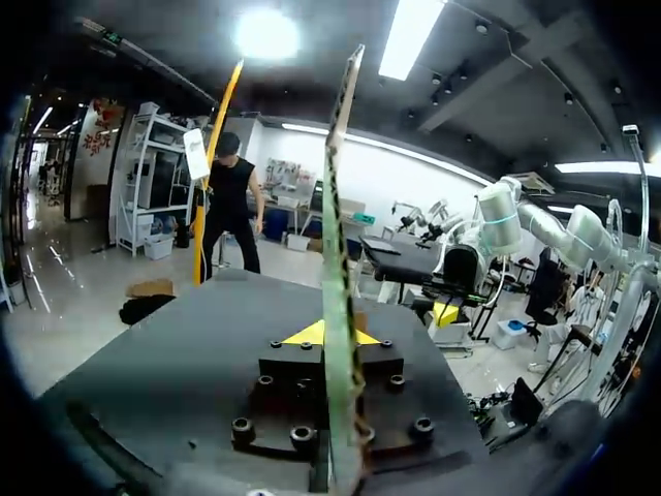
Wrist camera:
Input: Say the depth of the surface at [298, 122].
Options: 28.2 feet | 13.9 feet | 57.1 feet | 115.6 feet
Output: 13.9 feet
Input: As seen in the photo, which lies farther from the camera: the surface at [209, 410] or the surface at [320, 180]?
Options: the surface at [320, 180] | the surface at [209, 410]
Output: the surface at [320, 180]
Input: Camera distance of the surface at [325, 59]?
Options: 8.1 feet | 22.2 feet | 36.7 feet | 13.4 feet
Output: 8.1 feet
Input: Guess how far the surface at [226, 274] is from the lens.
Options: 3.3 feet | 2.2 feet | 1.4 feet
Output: 2.2 feet
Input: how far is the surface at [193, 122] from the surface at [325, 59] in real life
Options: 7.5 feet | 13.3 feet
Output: 7.5 feet
